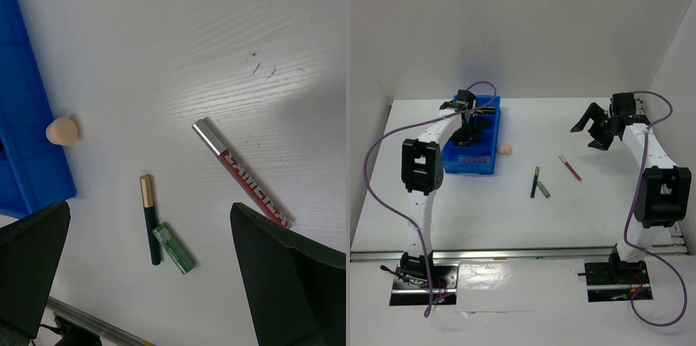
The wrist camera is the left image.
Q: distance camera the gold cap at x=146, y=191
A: About 354 millimetres.
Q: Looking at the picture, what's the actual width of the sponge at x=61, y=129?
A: Something like 50 millimetres.
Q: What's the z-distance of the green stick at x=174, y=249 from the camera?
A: Its depth is about 355 millimetres.
